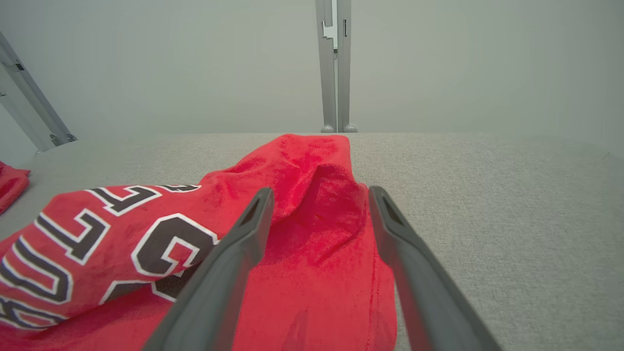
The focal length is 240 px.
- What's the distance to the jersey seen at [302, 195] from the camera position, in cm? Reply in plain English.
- From the viewpoint of this photo, the jersey seen at [302, 195] is 18.7 cm away.
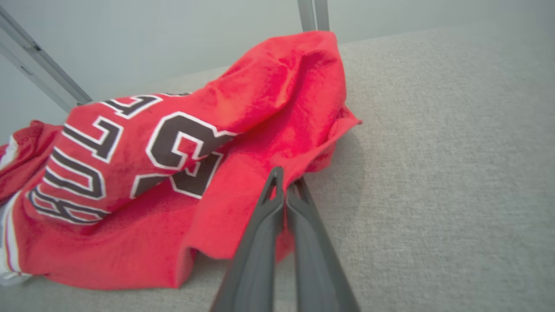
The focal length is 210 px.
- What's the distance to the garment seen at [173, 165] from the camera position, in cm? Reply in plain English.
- From the viewpoint of this photo, the garment seen at [173, 165] is 15.3 cm away.
